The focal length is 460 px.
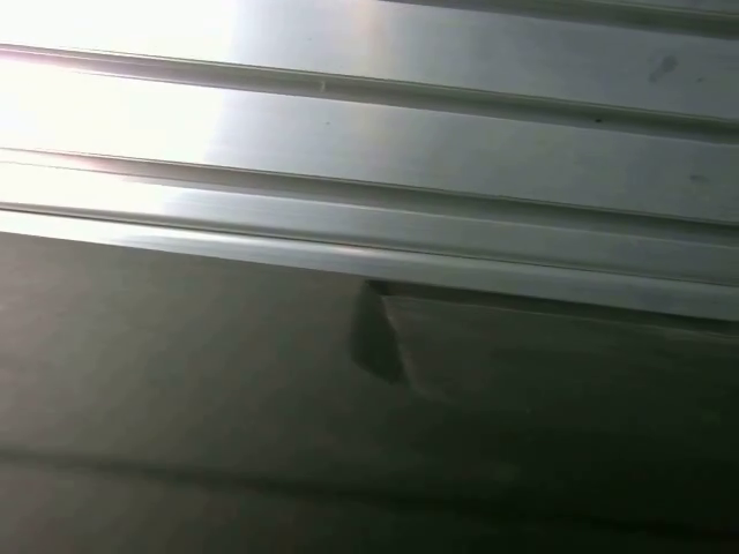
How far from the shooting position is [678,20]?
0.180m

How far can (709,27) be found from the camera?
0.593 feet

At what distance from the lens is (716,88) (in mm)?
187

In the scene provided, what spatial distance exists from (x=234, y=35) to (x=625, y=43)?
159mm

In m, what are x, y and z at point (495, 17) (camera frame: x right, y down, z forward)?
(0.051, -0.106, 0.181)

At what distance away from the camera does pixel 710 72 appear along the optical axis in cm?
18.5

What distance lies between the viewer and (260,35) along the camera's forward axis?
184mm

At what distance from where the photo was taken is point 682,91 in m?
0.188

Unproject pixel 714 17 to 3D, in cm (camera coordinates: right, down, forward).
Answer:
(13.6, -10.5, 17.9)

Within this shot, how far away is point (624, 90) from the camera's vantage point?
18.8cm

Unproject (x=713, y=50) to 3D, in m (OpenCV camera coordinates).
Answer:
(0.139, -0.094, 0.183)

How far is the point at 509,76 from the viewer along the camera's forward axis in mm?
187

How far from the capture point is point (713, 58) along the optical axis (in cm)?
18.4
